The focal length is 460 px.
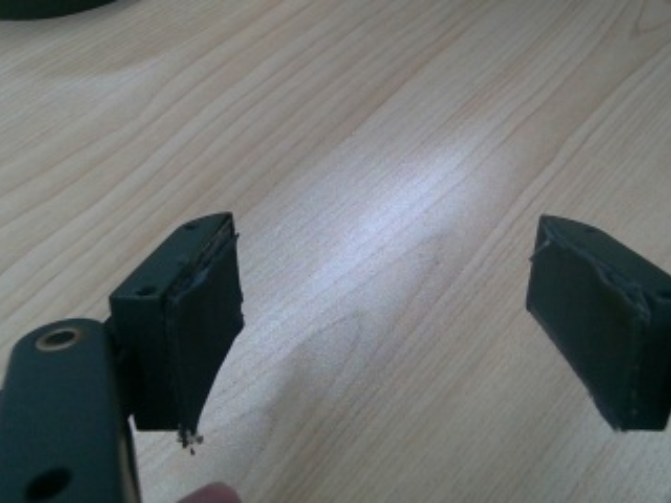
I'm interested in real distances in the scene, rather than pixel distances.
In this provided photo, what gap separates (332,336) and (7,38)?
0.649 ft

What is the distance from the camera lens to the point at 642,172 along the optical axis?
0.550ft

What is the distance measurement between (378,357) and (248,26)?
15.8 cm

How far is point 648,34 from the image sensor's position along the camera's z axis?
0.197 m

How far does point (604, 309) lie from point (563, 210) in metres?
0.094

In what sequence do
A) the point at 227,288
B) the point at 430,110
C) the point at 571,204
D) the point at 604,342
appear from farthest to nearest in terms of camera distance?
the point at 430,110 > the point at 571,204 > the point at 227,288 > the point at 604,342

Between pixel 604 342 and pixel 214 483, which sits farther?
pixel 214 483

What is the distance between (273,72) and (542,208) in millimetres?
122

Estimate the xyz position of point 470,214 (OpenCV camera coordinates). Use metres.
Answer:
(0.049, -0.013, 0.163)

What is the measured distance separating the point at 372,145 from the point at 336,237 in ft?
0.138

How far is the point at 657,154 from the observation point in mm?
171

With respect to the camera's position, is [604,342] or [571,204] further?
[571,204]

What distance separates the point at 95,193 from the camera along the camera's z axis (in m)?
0.172

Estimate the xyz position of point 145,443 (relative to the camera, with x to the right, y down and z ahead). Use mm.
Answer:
(-56, 57, 136)

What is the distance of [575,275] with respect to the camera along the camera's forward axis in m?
0.087

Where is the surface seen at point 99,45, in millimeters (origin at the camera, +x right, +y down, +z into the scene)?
(-104, -91, 204)

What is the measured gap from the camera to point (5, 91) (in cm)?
19.5

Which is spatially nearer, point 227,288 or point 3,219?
point 227,288

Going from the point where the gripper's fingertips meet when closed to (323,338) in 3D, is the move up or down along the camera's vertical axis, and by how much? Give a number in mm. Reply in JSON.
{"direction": "down", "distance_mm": 33}

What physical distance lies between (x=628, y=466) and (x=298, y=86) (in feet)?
0.580

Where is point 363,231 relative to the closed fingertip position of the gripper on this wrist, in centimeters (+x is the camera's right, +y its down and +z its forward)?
(0.0, -0.3, 5.5)

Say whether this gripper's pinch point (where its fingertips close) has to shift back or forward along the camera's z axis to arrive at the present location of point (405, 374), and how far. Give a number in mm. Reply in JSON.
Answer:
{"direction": "forward", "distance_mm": 34}

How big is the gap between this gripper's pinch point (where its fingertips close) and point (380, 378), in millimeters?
56

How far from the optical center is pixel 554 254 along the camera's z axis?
0.094 meters

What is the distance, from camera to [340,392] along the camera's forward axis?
14.0 centimetres

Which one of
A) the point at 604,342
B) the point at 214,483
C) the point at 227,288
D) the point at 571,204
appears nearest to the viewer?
the point at 604,342

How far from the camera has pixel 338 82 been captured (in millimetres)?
191
